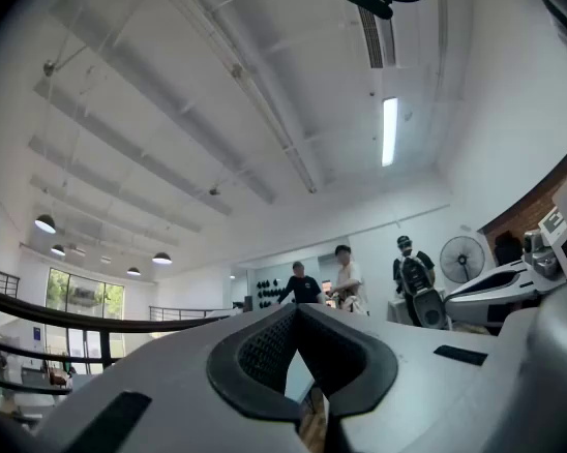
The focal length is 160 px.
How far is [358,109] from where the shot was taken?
189.6 centimetres

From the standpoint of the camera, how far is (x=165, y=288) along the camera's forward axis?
5.001 meters

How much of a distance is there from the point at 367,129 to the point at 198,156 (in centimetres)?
308.3

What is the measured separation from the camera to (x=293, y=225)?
3.497 meters

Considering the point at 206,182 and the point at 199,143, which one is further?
the point at 206,182

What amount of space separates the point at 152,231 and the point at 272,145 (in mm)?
4535

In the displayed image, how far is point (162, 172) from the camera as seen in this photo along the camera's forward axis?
271.8 centimetres

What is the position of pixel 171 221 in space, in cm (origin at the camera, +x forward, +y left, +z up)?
(388.4, 314.0, 13.0)

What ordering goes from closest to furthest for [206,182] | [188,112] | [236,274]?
[188,112] → [206,182] → [236,274]

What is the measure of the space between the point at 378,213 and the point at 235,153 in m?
2.969

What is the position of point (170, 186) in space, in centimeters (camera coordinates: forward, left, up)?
(304.5, 253.9, 88.6)

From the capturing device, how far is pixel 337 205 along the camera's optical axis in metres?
3.189

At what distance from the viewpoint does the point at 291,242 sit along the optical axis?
3396 mm

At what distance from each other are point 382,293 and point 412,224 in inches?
55.33

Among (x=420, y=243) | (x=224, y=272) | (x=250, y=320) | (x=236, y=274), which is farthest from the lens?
(x=236, y=274)

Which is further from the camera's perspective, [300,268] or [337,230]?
[337,230]

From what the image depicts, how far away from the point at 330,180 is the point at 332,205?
0.617 metres

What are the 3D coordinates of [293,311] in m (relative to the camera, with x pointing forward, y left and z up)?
(0.098, -0.006, -0.058)

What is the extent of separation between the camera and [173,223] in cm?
397.2

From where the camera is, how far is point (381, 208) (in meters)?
2.757

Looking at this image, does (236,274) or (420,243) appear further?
(236,274)

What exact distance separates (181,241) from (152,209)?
202.9 centimetres

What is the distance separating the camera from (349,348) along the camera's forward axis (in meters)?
0.057
